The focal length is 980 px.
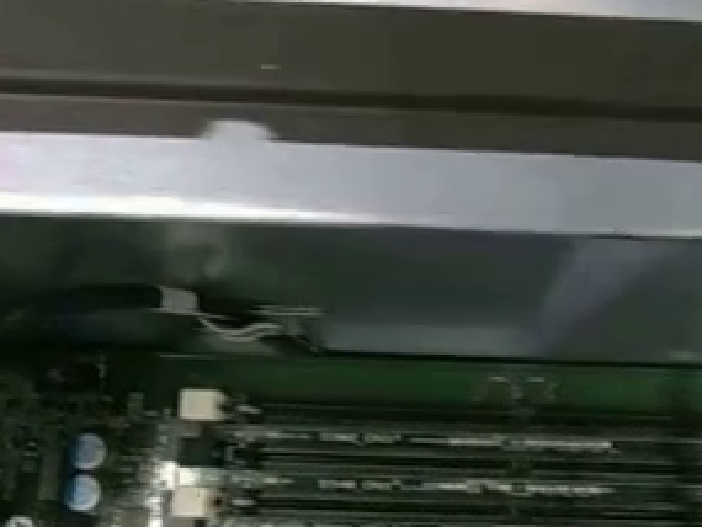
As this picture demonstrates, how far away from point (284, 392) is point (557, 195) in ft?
0.513

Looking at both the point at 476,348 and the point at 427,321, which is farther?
the point at 476,348

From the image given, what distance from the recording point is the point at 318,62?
0.082 metres

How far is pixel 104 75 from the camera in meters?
0.083

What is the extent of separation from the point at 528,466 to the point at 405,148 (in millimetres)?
154

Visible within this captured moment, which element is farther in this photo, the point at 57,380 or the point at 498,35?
the point at 57,380

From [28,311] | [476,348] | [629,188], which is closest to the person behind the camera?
[629,188]

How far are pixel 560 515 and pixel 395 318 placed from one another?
0.213 ft

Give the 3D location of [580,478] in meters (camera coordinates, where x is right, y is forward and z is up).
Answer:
(0.053, 0.219, -0.050)

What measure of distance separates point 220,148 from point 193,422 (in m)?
0.139

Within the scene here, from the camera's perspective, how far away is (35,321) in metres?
0.205

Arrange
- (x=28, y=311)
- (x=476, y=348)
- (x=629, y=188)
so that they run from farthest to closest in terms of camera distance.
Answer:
(x=476, y=348), (x=28, y=311), (x=629, y=188)

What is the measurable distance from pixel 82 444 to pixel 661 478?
0.131 meters

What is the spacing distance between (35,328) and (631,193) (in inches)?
6.33

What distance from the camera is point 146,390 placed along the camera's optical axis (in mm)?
232

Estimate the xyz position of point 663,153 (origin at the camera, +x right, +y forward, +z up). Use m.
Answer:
(0.026, 0.080, 0.009)

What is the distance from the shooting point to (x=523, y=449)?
0.221m

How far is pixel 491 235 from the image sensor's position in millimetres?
82

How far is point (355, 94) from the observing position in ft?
0.268

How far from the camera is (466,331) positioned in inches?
7.83

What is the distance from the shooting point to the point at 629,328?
0.609 ft

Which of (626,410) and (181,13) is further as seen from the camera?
(626,410)

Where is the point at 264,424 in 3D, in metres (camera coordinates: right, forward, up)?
(-0.019, 0.225, -0.037)
